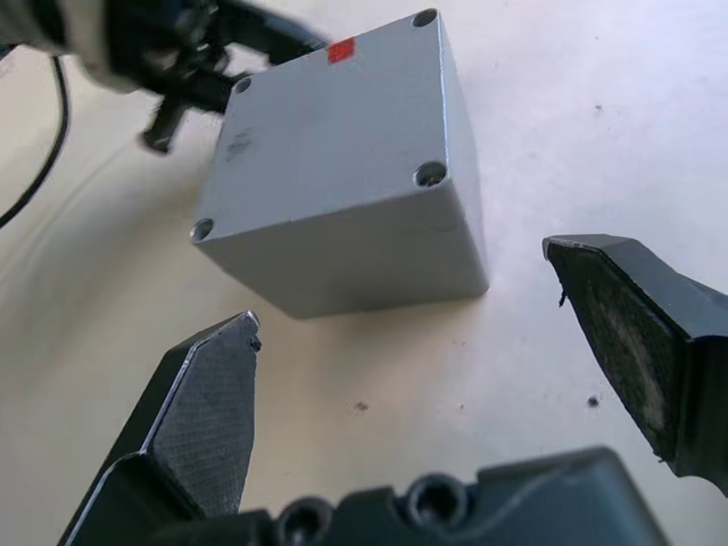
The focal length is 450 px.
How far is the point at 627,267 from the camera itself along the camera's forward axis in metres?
0.07

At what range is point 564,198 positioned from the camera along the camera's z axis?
15.0 centimetres

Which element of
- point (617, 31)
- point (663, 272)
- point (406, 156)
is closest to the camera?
point (663, 272)

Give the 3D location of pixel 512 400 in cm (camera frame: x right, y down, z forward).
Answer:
(4.3, 3.8, 12.8)

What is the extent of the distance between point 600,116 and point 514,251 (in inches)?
2.59

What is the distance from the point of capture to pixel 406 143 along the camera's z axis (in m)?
0.11

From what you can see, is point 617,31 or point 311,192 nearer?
point 311,192

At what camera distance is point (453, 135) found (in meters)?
0.11

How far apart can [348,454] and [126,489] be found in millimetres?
82

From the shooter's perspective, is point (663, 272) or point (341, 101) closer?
point (663, 272)

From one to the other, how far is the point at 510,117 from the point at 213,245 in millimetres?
123

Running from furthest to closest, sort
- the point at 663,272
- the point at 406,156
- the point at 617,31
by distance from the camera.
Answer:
the point at 617,31 → the point at 406,156 → the point at 663,272

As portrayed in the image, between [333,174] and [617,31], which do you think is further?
[617,31]

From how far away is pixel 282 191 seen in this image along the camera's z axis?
122mm

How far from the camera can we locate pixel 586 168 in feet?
0.51

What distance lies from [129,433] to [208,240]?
0.07 metres

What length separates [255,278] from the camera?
0.464ft

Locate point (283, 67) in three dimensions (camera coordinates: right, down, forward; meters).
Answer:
(-0.028, -0.069, 0.153)

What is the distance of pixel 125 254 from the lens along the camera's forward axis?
0.789 ft

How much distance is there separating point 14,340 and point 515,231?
0.26 metres

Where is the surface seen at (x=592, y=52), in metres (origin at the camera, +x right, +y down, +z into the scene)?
(0.095, -0.090, 0.183)

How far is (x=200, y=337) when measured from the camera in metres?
0.09

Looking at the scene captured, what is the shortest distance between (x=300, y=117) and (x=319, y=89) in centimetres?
1.2
